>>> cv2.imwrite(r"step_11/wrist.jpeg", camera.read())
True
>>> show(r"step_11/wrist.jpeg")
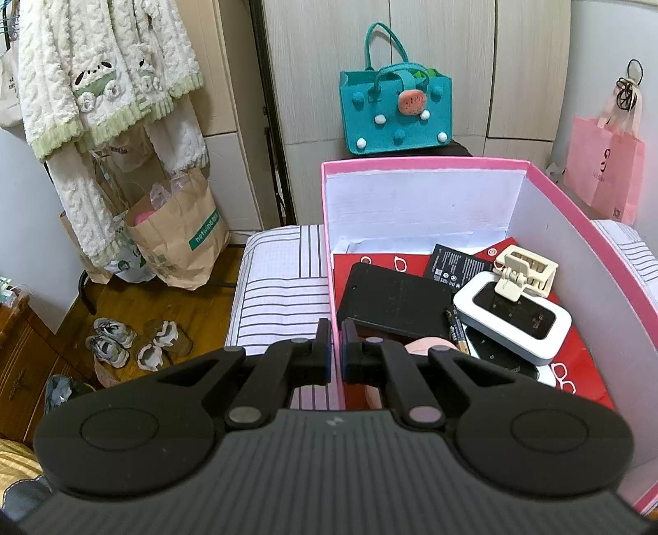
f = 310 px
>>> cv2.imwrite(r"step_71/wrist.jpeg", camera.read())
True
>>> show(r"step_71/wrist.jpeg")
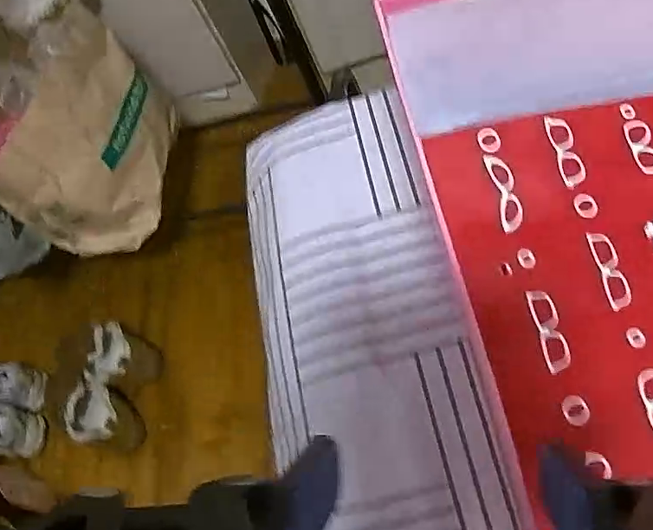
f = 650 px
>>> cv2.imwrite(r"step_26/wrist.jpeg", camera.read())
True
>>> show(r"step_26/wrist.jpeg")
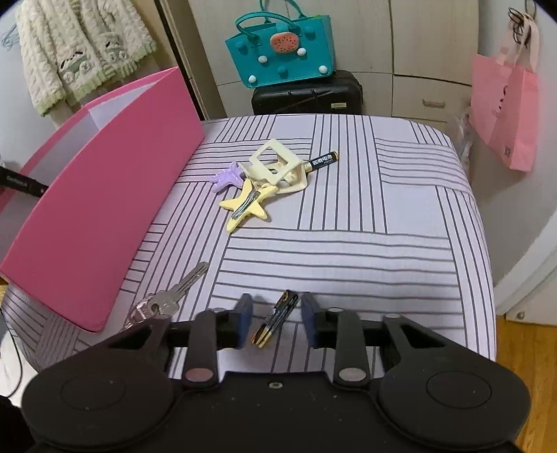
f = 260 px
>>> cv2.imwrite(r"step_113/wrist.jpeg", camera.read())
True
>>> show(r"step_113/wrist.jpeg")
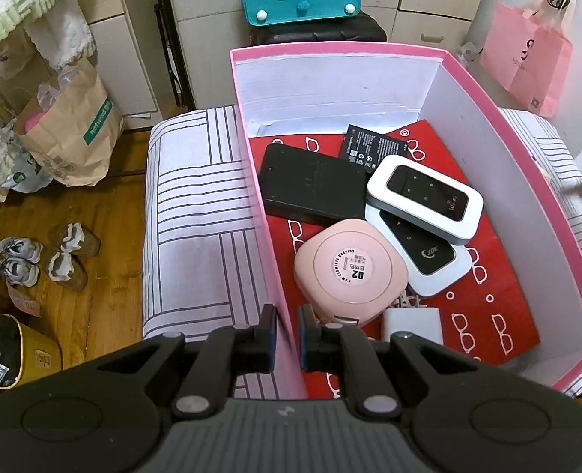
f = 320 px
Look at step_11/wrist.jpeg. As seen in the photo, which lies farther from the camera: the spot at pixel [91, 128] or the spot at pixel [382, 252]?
The spot at pixel [91, 128].
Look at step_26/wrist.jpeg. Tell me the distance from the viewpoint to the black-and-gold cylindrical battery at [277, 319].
6.3 inches.
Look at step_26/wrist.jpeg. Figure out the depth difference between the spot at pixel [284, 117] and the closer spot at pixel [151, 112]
4.2 inches.
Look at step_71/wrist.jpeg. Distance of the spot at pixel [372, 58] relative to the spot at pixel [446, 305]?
37.2 inches.
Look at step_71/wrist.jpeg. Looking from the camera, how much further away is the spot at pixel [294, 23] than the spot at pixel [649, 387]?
33.8 inches.
